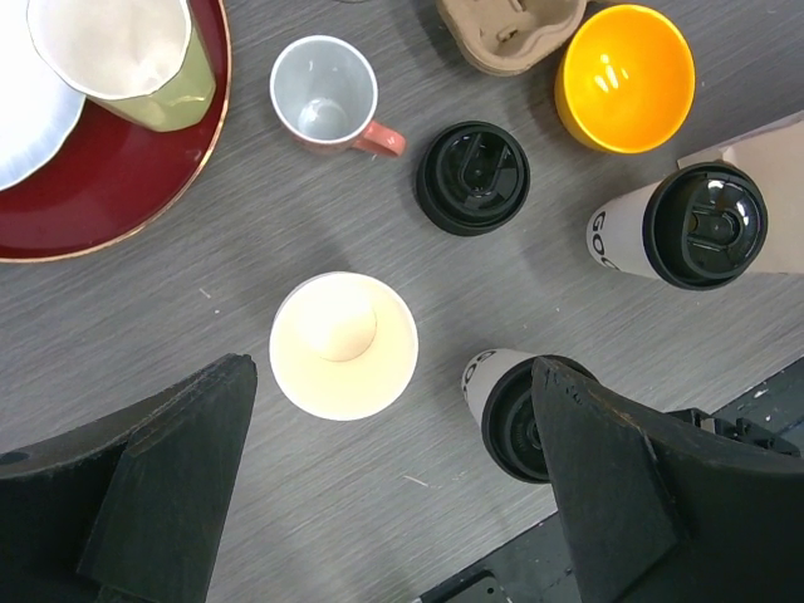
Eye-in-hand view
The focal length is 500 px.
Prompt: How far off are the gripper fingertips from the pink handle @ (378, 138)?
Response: 0.238 meters away.

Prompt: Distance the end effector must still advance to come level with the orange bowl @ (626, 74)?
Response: About 0.329 meters.

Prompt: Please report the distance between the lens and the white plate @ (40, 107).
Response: 0.340 meters or so.

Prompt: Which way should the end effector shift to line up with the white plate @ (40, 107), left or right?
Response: The white plate @ (40, 107)? left.

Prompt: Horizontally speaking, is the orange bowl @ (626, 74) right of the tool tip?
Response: Yes

